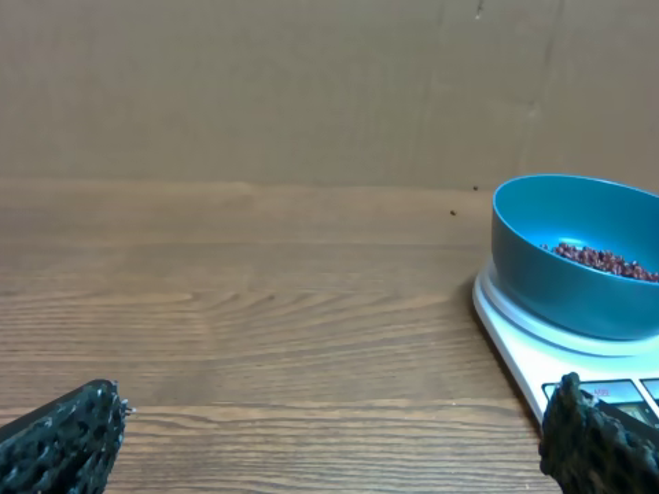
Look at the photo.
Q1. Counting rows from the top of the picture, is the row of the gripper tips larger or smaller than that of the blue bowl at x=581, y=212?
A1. larger

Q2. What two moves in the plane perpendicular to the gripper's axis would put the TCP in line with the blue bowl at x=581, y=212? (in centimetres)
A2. right 21.9 / down 7.6

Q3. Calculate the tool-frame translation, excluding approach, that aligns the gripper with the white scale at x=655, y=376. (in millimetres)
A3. right 219 / down 143

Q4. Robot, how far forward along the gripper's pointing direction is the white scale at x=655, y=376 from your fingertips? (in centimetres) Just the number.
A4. 16.6

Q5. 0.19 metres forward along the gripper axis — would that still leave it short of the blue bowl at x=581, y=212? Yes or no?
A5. yes

